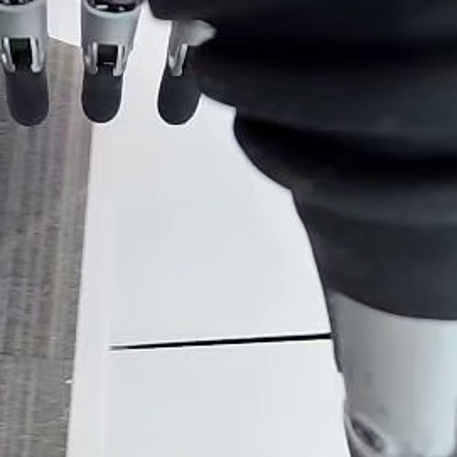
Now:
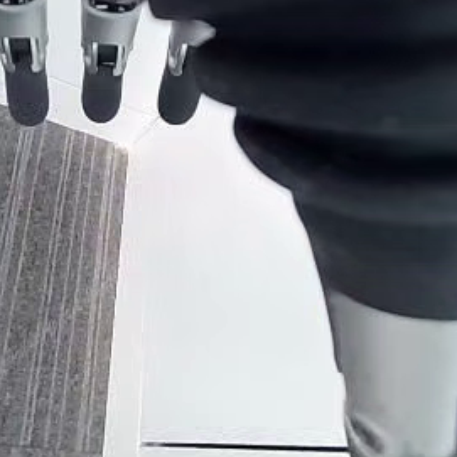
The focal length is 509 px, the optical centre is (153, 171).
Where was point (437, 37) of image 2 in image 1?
on the gripper
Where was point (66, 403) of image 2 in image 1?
[37, 313]
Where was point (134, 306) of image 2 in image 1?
[104, 217]
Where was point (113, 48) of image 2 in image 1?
on the gripper
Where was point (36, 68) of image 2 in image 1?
on the gripper
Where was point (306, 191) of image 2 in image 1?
on the gripper
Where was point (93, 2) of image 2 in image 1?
on the gripper
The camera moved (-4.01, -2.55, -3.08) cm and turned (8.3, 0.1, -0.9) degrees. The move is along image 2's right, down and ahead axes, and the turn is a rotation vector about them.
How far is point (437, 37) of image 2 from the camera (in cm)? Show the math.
In image 1: it moves with the camera, so can't triangulate
Estimated depth ≈ 5.0 cm
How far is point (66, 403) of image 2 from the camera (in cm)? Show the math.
In image 1: (37, 313)
Lens distortion: small
Without the rotation = (37, 313) rotated by (-8.3, -0.1, 0.9) degrees = (27, 395)
Shift in x = 27 − 66 = -39 px
Pixels from centre = 27 − 153 = -126 px
Depth = (focal length × move right − pixels from centre × move ahead) ÷ shift = (509 × (-4.01) − (-126) × (-3.08)) ÷ (-39) = (-2041.09 − 388.08) ÷ (-39) = -2429.17 ÷ (-39) = 62.3 cm
